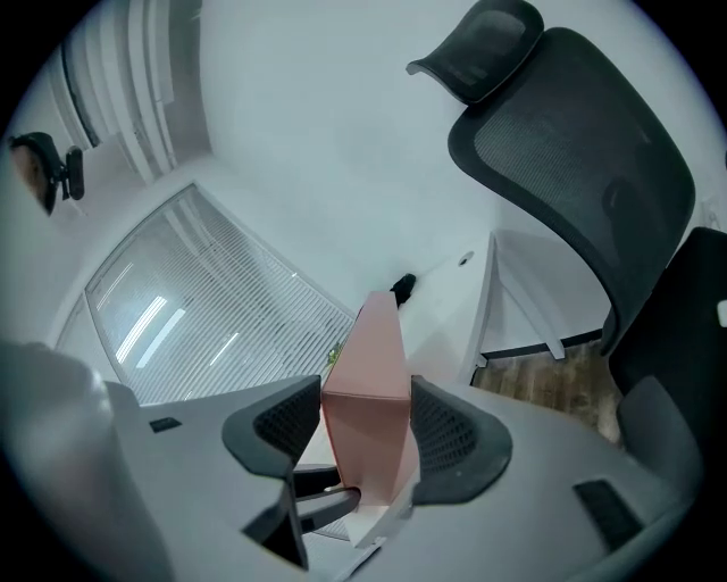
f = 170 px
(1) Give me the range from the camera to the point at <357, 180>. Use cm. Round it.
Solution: Approximately 62 cm.
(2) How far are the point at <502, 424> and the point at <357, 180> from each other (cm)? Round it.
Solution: Approximately 76 cm.
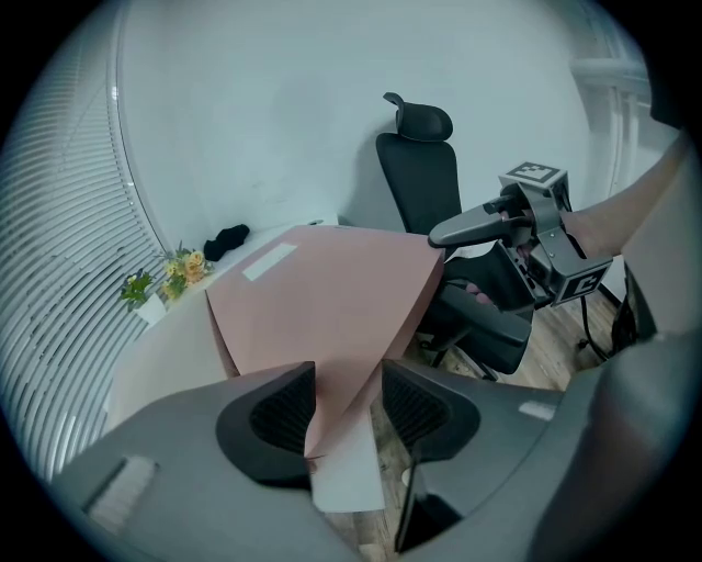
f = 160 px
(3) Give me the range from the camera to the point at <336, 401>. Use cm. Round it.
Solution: Approximately 9 cm.
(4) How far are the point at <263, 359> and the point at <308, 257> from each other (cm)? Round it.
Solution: Approximately 11 cm.
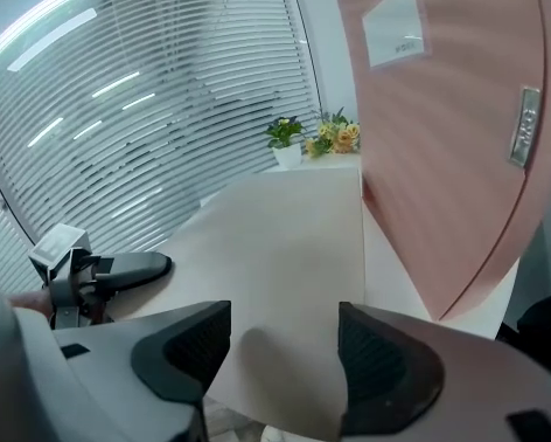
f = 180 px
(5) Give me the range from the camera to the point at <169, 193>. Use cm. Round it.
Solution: Approximately 49 cm.
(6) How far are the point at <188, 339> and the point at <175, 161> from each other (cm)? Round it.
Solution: Approximately 53 cm.
